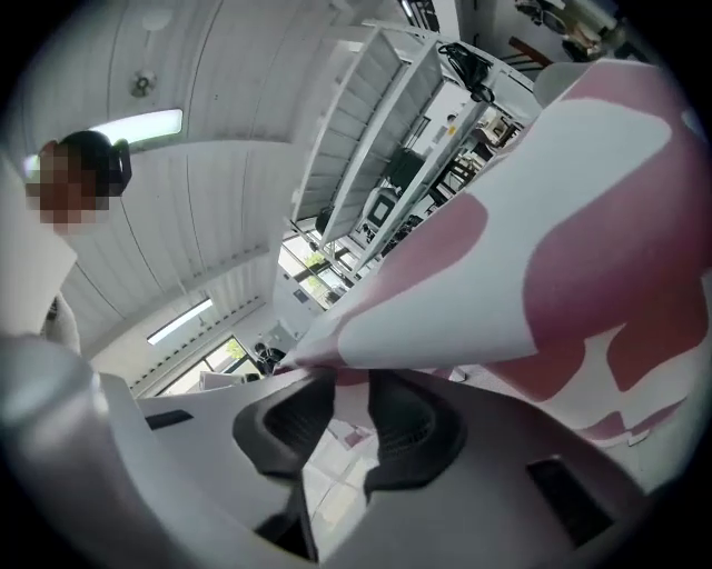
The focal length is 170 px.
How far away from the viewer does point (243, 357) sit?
132.54 inches

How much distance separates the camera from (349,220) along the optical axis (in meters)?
1.765

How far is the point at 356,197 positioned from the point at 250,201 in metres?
1.687

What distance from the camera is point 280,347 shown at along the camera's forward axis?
3.459 m

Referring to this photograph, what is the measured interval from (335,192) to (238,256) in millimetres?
2061

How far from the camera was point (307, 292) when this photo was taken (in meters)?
5.125

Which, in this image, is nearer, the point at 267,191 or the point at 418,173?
the point at 418,173

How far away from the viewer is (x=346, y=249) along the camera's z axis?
7359mm

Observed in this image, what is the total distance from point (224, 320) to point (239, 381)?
4402 millimetres

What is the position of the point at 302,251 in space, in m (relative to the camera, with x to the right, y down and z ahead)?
(-2.000, -1.146, 6.335)

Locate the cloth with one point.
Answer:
[534, 211]

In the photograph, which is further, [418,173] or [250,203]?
[250,203]

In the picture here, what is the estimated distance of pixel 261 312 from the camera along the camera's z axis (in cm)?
399.7

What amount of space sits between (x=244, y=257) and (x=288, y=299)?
2.175 meters

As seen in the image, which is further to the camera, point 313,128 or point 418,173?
point 313,128

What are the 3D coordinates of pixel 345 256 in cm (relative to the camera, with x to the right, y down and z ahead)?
(-35.3, -108.3, 721.1)

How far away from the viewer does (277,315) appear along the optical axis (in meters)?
4.166

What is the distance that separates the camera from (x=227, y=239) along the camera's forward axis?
2.198m
